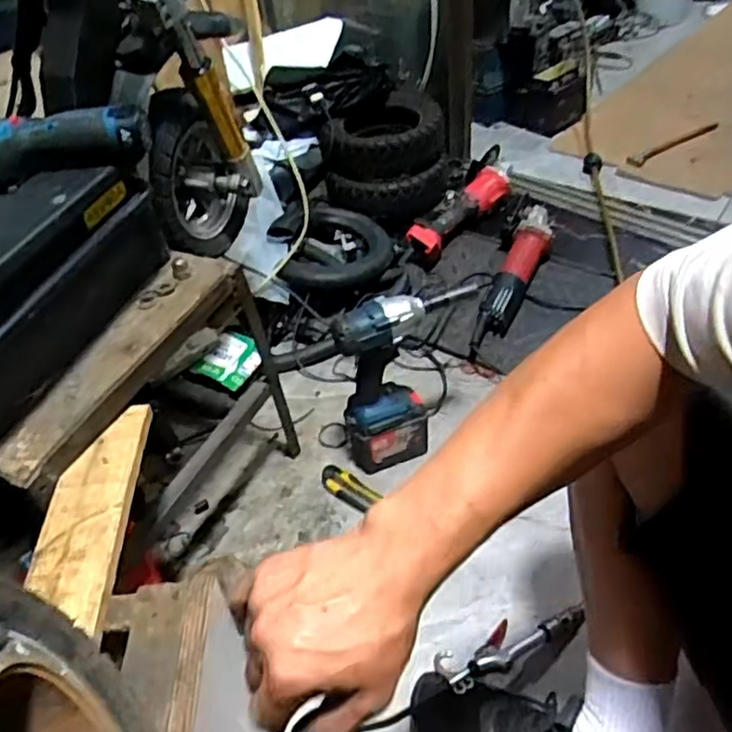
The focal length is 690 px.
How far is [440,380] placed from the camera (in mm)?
1206

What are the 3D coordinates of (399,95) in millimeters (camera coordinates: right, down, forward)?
(76, -598, 1513)

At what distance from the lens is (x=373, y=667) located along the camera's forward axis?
39.9 cm

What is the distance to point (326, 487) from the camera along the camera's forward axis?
1056 mm

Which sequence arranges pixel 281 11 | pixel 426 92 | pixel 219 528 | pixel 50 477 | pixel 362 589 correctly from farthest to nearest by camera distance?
pixel 281 11, pixel 426 92, pixel 219 528, pixel 50 477, pixel 362 589

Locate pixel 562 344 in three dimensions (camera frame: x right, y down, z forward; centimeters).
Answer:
(12.7, -1.4, 43.8)

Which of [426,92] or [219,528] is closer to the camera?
[219,528]

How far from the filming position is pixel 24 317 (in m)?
0.64

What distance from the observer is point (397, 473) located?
3.472ft

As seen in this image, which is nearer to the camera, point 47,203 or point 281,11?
point 47,203

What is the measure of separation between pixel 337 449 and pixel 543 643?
0.44m

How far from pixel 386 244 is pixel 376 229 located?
0.209ft

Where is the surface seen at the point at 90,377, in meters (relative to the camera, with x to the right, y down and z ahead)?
(-0.283, 0.012, 0.722)

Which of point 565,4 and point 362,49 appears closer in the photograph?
point 362,49

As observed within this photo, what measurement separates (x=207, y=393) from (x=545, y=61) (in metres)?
1.27

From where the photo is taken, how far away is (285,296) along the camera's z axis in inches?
50.89

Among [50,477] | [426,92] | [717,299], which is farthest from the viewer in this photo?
[426,92]

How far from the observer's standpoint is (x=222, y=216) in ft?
3.44

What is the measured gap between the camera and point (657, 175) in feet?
5.02

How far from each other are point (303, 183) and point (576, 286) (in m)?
0.58

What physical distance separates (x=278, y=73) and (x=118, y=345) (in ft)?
3.18

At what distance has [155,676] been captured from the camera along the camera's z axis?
20.72 inches

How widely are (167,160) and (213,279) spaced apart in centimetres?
19.8
